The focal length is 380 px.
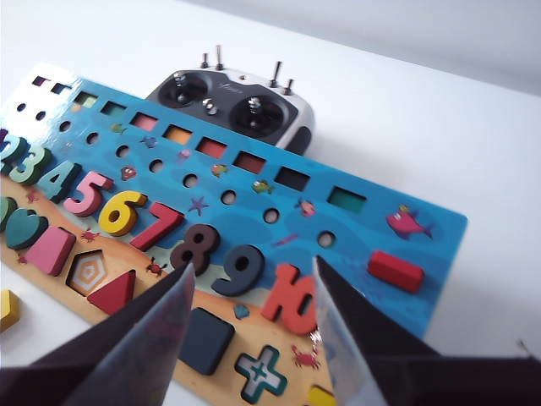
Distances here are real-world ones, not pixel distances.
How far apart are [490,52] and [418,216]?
295 millimetres

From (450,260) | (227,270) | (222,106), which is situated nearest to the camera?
(450,260)

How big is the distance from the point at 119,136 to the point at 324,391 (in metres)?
0.275

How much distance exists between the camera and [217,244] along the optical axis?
29.1cm

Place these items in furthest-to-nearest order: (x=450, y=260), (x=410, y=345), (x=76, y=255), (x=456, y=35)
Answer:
(x=456, y=35) → (x=76, y=255) → (x=450, y=260) → (x=410, y=345)

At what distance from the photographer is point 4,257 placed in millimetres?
342

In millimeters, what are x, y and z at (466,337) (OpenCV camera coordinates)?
(131, 93, 265)

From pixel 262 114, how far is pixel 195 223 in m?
0.124

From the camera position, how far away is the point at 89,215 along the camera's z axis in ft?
1.088

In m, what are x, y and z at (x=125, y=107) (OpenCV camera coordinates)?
(-0.144, -0.090, 0.371)

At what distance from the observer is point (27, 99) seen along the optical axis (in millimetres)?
414

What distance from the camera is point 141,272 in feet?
0.989

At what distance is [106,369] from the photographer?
6.5 centimetres

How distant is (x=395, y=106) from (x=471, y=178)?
0.408 ft

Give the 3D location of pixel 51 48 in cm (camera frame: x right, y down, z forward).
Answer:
(-31.0, -21.1, 53.3)

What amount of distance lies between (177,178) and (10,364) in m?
0.186

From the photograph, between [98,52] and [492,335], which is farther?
[98,52]

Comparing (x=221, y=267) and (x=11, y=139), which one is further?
(x=11, y=139)

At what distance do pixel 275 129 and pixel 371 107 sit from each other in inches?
5.80

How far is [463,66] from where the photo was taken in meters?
0.466

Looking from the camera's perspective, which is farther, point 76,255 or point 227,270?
point 76,255

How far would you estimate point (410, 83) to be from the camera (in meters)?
0.456

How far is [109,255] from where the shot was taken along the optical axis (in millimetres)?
314
